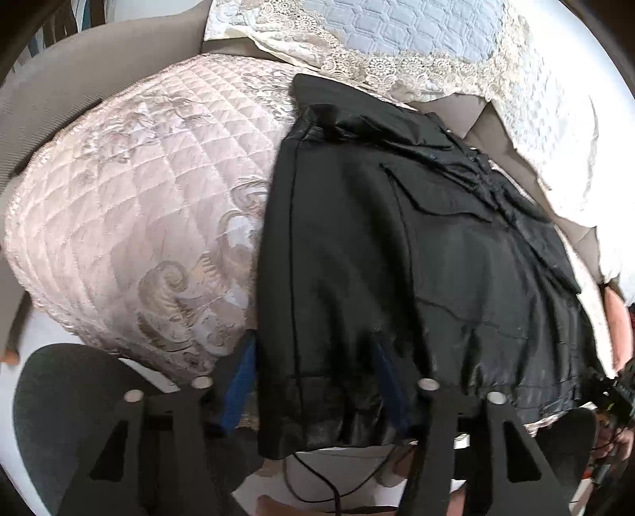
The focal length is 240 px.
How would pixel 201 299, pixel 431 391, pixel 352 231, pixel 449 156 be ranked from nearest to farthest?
pixel 431 391 → pixel 201 299 → pixel 352 231 → pixel 449 156

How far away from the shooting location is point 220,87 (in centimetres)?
21.0

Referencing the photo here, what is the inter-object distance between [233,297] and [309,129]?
13.9 centimetres

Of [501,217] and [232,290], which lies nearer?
[232,290]

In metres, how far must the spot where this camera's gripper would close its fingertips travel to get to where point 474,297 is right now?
0.105

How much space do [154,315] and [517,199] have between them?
0.500 metres

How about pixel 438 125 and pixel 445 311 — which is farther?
pixel 438 125

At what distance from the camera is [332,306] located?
109mm

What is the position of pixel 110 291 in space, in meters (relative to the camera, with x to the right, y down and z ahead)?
(-0.098, 0.010, 0.087)

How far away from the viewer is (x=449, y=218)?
183 mm

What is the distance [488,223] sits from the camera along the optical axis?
219mm

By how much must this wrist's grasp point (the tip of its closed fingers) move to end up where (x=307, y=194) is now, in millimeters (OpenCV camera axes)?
(-3, -78, 3)

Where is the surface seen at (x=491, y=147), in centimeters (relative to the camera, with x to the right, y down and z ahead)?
(44.4, -30.7, 42.6)

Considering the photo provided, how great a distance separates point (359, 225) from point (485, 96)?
0.539 meters

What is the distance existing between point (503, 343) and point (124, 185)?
0.921 ft

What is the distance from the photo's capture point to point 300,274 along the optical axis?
110mm

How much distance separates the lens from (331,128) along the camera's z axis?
0.542ft

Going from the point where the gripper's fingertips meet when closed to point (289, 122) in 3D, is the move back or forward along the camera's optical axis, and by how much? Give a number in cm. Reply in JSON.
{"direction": "forward", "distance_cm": 6.4}

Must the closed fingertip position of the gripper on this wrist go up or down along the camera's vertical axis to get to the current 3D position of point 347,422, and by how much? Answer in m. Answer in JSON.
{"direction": "down", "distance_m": 0.031}

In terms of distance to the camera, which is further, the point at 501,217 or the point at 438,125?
the point at 438,125

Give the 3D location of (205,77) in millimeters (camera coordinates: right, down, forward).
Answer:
(-142, -254, 222)

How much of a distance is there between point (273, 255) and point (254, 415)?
0.240 feet

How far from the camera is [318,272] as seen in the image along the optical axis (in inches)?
4.45

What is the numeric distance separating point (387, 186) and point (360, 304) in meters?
0.098

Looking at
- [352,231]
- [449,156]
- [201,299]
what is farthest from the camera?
[449,156]

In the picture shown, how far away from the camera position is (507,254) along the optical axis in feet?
0.559

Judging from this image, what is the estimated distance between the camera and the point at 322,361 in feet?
0.320
